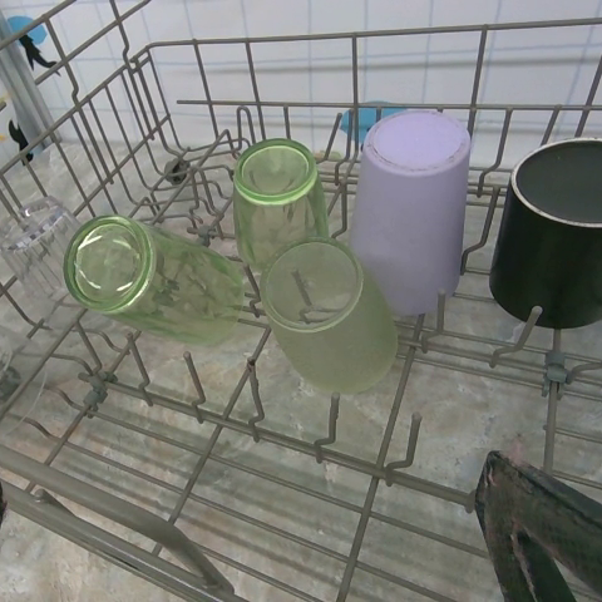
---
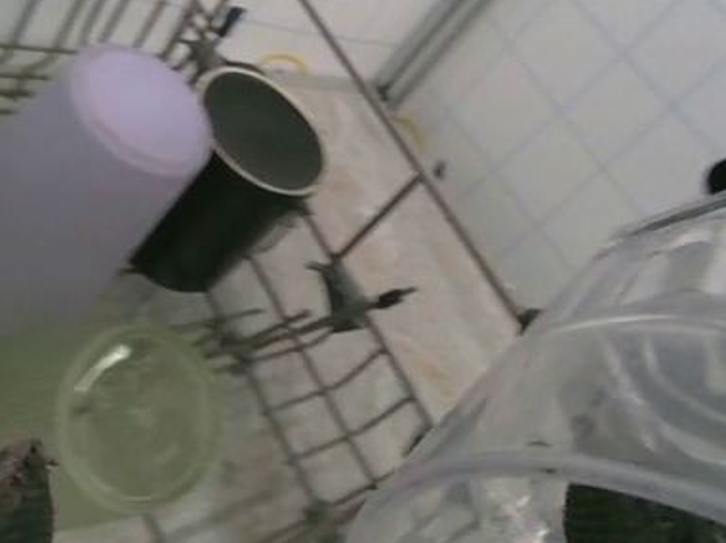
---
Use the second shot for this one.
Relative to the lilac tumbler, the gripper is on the right.
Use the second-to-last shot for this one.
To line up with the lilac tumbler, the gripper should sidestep right.
